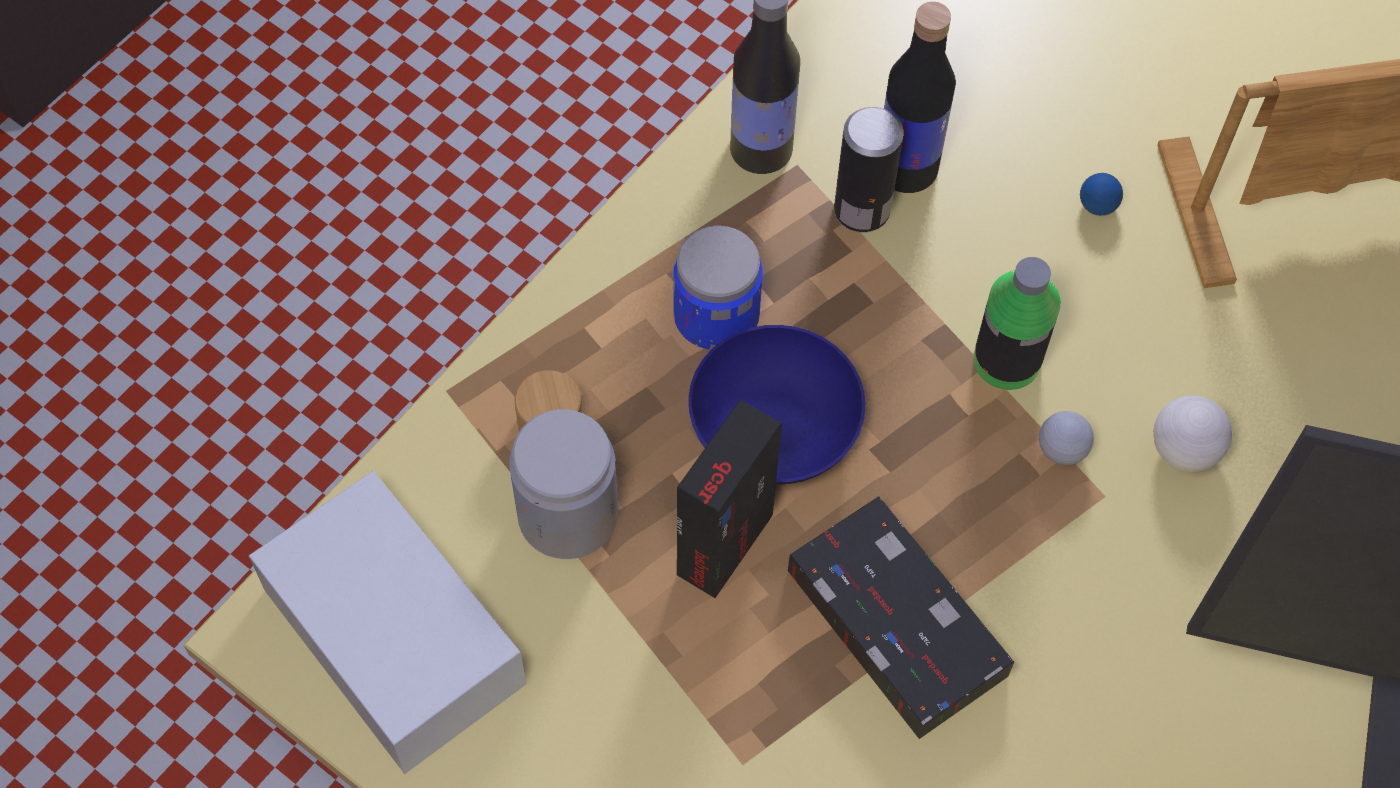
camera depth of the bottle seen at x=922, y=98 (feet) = 6.1
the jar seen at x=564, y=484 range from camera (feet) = 5.6
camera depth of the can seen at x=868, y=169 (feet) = 6.1
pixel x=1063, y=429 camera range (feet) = 6.0
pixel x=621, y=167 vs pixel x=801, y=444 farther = pixel x=621, y=167
